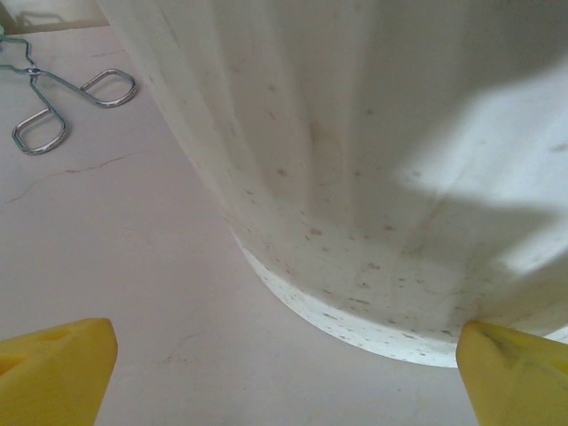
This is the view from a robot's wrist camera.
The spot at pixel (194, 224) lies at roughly 200 mm from the camera.
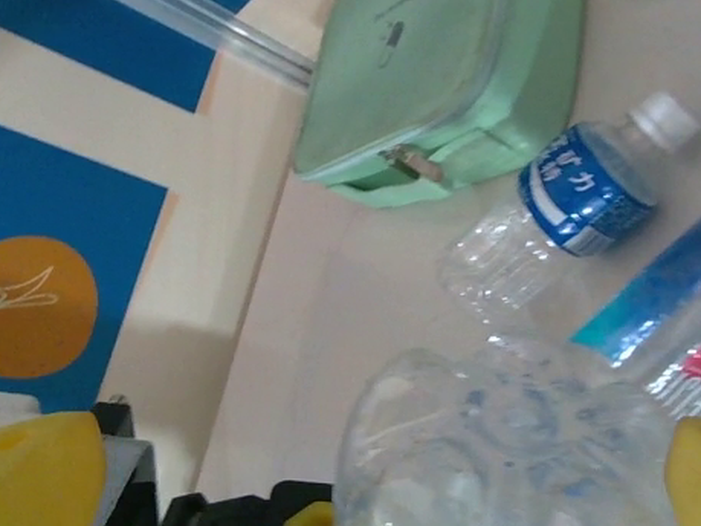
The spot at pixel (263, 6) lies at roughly 766 mm from the camera.
